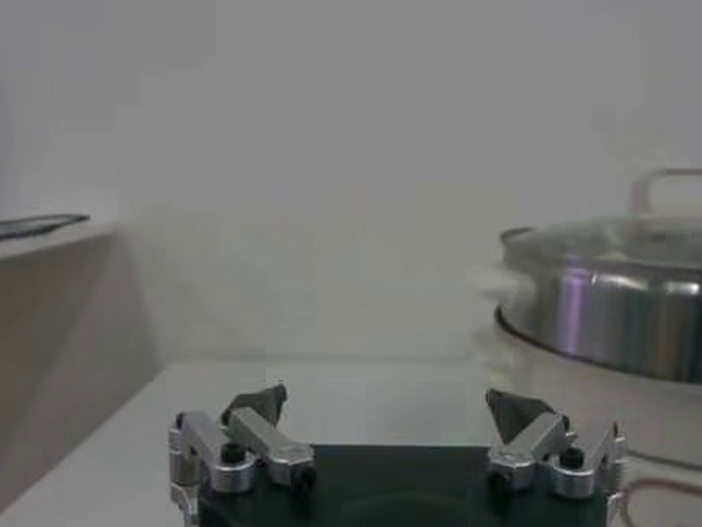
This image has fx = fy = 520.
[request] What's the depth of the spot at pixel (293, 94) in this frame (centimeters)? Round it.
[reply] Close to 71 cm.
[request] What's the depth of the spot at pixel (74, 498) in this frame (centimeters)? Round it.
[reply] Close to 45 cm.
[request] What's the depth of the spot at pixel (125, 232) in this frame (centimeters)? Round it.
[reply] Close to 75 cm.
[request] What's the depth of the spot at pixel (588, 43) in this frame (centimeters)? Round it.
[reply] Close to 68 cm.
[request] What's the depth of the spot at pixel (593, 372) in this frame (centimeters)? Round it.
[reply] Close to 33 cm.
